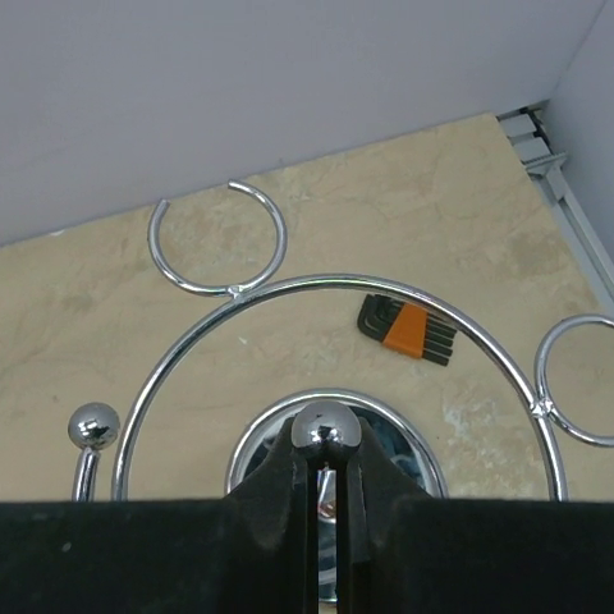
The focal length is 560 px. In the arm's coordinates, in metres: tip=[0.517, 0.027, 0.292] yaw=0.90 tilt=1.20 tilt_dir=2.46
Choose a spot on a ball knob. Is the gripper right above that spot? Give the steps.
Ball knob: at (324, 422)
Spot straight below the gripper: (330, 494)
Error right in the image ≈ -0.001 m
Error up in the image ≈ -0.007 m (as if seen from straight overhead; perspective puts the point's pixel above the landing spot)
Image right, in the arm's axes = (cos(yaw), sin(yaw)) = (cos(0.90), sin(0.90)) = (0.622, 0.783)
Image up, in the arm's axes = (-sin(yaw), cos(yaw)) = (-0.783, 0.622)
Move = error right × image right + error up × image up = -0.001 × (0.622, 0.783) + (-0.007) × (-0.783, 0.622) = (0.005, -0.005) m
Goal = tip + move = (0.517, 0.027) + (0.005, -0.005) = (0.522, 0.022) m
Distance to move = √(0.005² + (-0.005)²) = 0.007 m
Lined up (within 0.02 m)? 0.007 < 0.02, so yes
